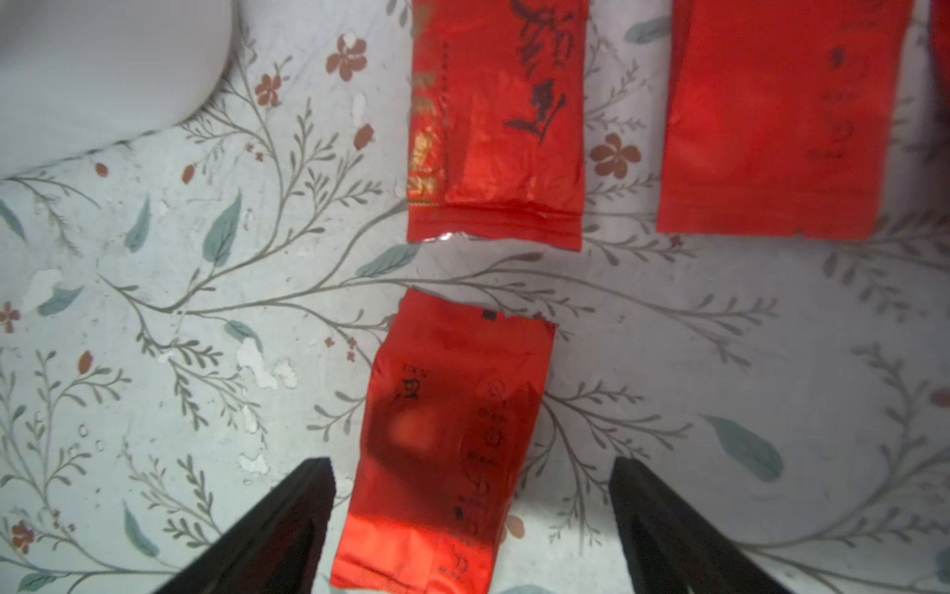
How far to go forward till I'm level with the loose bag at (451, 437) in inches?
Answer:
0.5
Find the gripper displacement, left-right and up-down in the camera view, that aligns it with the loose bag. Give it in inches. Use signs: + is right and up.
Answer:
(-0.3, 0.1)
